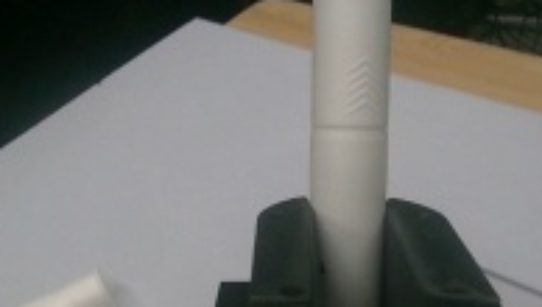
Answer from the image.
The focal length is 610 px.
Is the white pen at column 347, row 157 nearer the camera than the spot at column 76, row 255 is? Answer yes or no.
yes
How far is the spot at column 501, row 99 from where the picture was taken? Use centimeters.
around 46.0 centimeters
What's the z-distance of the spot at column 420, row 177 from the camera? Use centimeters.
around 38.8 centimeters
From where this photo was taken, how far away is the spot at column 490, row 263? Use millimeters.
around 325 millimeters
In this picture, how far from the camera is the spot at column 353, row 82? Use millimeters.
around 84 millimeters
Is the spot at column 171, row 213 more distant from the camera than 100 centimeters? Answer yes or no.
no
